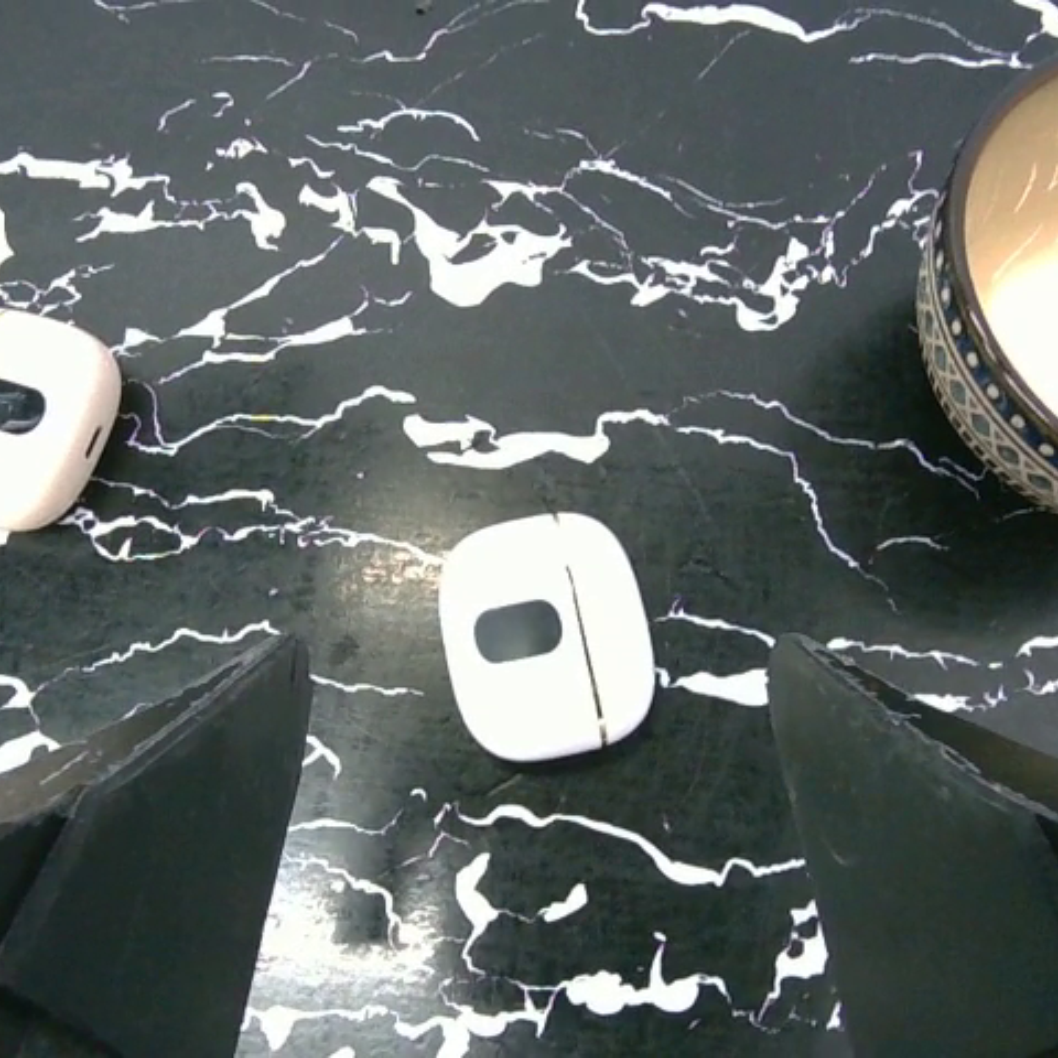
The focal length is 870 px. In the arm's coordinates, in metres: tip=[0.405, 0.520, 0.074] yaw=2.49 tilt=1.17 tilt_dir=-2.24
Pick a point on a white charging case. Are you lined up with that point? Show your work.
White charging case: pixel (7, 413)
Spot straight below the gripper: (529, 678)
Gap right in the image ≈ -0.120 m
Gap up in the image ≈ 0.062 m
Image right, in the arm's axes = (cos(yaw), sin(yaw)) = (cos(2.49), sin(2.49)) = (-0.795, 0.606)
Image up, in the arm's axes = (-sin(yaw), cos(yaw)) = (-0.606, -0.795)
Move = gap right × image right + gap up × image up = -0.120 × (-0.795, 0.606) + 0.062 × (-0.606, -0.795) = (0.058, -0.122) m
New position = tip + move = (0.405, 0.520) + (0.058, -0.122) = (0.463, 0.398) m
Length of the move = √(0.058² + (-0.122)²) = 0.135 m
Lined up (within 0.02 m)? 0.135 ≥ 0.02, so no
